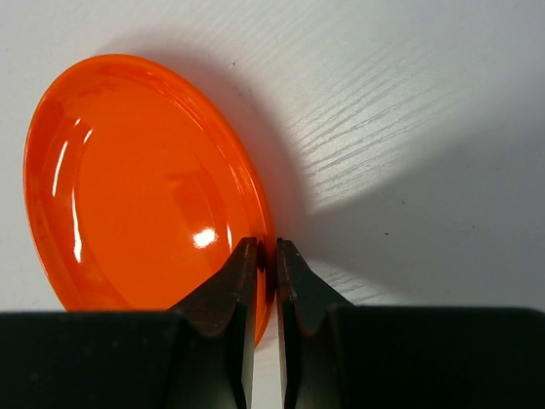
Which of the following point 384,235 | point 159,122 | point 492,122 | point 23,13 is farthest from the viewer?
point 23,13

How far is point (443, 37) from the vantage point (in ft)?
0.36

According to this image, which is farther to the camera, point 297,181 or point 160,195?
point 160,195

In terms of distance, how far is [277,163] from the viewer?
0.475 feet

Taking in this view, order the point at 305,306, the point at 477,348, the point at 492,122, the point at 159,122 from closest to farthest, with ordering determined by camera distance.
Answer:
the point at 477,348
the point at 305,306
the point at 492,122
the point at 159,122

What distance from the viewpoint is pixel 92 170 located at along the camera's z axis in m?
0.18

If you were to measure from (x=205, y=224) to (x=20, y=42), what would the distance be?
142mm

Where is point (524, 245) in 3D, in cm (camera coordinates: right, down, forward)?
(7.5, 1.2, 11.5)

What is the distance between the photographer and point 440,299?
131 millimetres

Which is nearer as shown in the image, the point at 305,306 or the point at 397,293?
the point at 305,306

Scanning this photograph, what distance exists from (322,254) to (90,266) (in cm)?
12.7

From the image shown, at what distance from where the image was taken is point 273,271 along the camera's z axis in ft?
0.47

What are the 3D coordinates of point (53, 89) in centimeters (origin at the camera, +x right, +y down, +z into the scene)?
(-9.5, -5.0, 16.2)

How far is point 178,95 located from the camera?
0.14 meters

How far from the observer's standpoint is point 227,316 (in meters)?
0.07

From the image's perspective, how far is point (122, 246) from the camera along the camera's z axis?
18.6 centimetres

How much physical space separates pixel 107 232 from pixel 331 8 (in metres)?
0.14

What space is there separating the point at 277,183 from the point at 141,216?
0.07 meters

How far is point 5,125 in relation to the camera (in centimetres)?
21.5

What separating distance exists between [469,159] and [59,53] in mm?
186

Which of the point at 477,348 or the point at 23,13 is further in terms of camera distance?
the point at 23,13

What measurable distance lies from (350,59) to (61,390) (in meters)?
0.12

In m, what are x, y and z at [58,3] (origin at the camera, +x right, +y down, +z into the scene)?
(-0.101, -0.094, 0.175)
